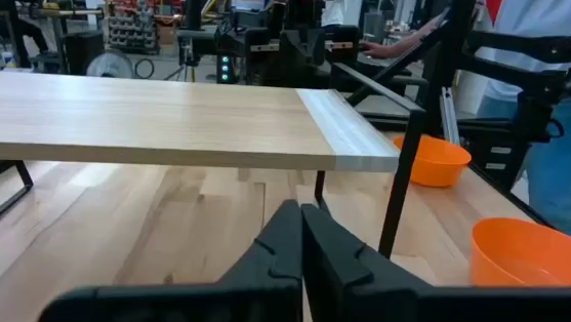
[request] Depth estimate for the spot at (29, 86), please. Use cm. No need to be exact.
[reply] Depth: 31 cm.
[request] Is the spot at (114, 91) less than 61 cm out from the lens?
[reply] yep
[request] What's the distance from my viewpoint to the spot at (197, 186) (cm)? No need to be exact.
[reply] The camera is 46 cm from the spot at (197, 186).
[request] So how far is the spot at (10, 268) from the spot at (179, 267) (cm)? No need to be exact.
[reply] Around 15 cm.
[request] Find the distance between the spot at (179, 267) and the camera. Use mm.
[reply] It's roughly 317 mm from the lens.
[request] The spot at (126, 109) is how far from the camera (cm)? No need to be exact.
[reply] About 28 cm from the camera.
